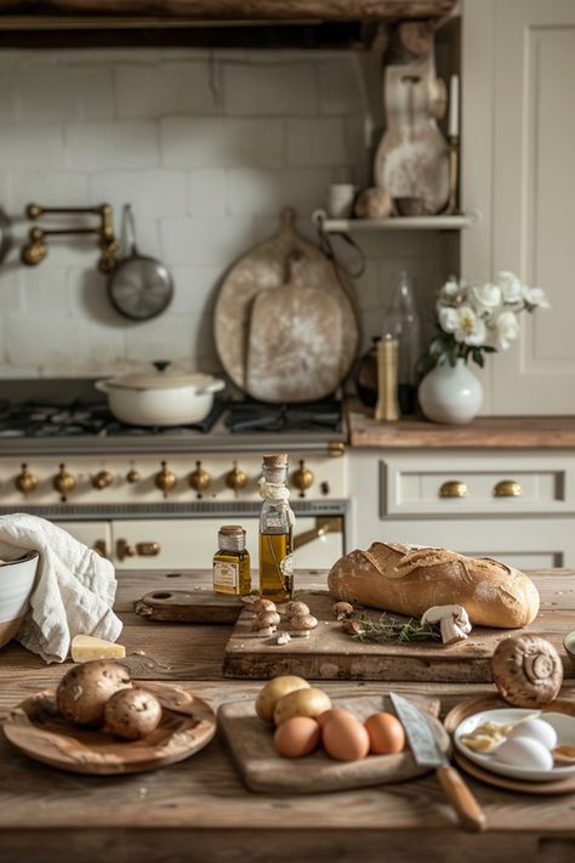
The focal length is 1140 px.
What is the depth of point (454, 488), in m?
3.25
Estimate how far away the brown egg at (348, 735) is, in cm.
130.4
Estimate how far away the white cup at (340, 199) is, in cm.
361.9
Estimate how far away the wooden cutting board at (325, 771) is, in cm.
128.7
